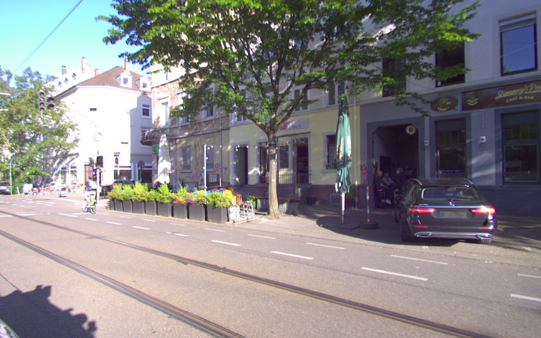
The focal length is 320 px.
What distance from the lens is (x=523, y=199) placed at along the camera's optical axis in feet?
36.6

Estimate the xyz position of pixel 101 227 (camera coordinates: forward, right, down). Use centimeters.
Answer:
(986, -528, 179)

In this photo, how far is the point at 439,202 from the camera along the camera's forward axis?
6.75 m

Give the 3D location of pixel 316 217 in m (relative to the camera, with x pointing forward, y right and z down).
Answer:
(11.84, 1.68, 1.74)

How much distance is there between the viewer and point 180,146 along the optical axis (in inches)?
936

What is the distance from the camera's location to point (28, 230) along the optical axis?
9.34 meters

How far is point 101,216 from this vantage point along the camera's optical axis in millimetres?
13553

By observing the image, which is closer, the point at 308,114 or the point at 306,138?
the point at 308,114

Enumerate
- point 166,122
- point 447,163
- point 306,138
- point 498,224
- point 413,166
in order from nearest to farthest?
point 498,224 → point 447,163 → point 413,166 → point 306,138 → point 166,122

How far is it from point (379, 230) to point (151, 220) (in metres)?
8.09

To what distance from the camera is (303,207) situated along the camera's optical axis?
48.9 ft

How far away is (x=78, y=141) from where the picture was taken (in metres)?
36.7

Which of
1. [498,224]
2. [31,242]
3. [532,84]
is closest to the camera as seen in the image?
[498,224]

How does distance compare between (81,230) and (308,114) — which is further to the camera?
(308,114)

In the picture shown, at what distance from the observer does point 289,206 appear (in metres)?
12.7

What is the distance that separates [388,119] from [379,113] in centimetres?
48

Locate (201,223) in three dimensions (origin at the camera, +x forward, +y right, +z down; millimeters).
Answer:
(11272, -2447, 1866)

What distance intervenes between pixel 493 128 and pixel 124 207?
16014 mm

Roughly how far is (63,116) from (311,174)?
106 ft

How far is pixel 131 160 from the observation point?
38.6 metres

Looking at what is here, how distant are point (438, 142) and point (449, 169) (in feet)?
3.54

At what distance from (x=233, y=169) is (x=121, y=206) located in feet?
22.8

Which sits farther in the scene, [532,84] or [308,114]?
[308,114]
